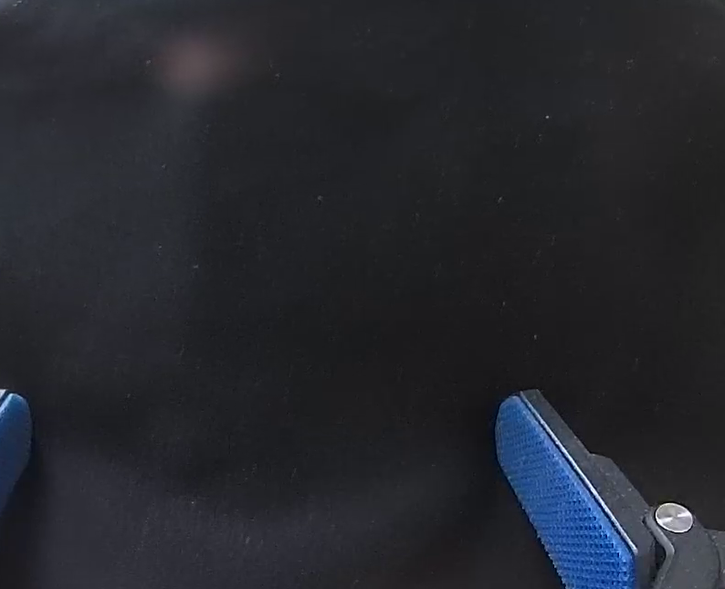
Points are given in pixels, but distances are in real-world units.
What's the straight distance from pixel (374, 443) over to pixel (443, 290)?
0.031 metres
Looking at this photo, what's the depth of pixel (47, 561)?
[a] 0.085 metres
[b] 0.041 metres
a
How far into the scene is pixel (701, 273), counting from the camera?
[a] 0.215 metres
[b] 0.057 metres
[c] 0.111 metres
[d] 0.417 metres
c
What's the z-distance of pixel (443, 290) from the camera?
[a] 0.199 metres
[b] 0.107 metres
[c] 0.057 metres
[d] 0.370 metres
b
What's the camera depth reading for pixel (40, 118)?
[a] 0.113 metres
[b] 0.232 metres
a
